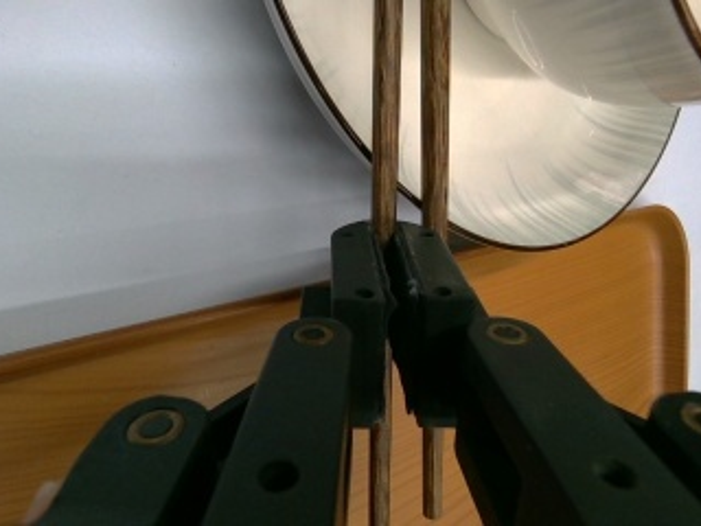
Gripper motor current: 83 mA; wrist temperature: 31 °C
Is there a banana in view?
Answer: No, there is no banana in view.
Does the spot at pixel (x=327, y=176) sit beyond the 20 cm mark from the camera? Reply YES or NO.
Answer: NO.
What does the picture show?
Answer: A dark gripper holds two thin brown wooden sticks above a wooden tray, with shiny white dishware with dark rims near the top right.
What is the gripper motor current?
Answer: The gripper motor current is 83 mA.
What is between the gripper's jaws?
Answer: Two thin brown wooden sticks are between the gripper's jaws.
